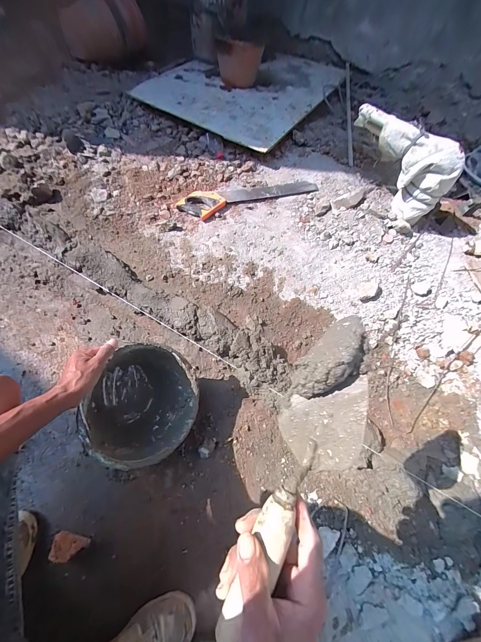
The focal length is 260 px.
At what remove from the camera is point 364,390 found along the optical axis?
0.26 m

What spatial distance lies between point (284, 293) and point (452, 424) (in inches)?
23.11

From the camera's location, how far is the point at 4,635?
1.091ft

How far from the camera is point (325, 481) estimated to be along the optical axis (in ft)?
2.21

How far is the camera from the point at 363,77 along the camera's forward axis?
56.12 inches

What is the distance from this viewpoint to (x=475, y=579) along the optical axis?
0.59 m

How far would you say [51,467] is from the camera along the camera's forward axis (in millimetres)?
642

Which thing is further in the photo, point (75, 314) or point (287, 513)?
point (75, 314)

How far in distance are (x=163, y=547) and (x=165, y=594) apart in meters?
0.08

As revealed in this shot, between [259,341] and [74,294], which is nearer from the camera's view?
[259,341]

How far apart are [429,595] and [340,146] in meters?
1.49

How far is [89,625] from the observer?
20.80 inches

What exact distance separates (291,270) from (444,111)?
1404 mm

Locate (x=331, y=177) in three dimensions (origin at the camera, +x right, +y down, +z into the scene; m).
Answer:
(0.365, -0.572, 1.057)

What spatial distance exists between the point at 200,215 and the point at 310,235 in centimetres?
39.9

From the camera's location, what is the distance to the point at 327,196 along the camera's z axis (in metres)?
1.01

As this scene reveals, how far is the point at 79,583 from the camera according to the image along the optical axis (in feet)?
1.82

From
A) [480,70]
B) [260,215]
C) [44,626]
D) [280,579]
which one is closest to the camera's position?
[280,579]

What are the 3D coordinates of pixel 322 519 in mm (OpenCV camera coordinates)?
(201, 482, 644)

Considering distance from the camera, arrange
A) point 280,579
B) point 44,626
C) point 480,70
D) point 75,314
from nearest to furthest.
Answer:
point 280,579 < point 44,626 < point 75,314 < point 480,70

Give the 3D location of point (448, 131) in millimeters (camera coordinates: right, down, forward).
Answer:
(1018, -929, 1296)

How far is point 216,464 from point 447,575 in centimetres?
57.4

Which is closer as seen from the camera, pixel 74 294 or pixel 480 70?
pixel 74 294
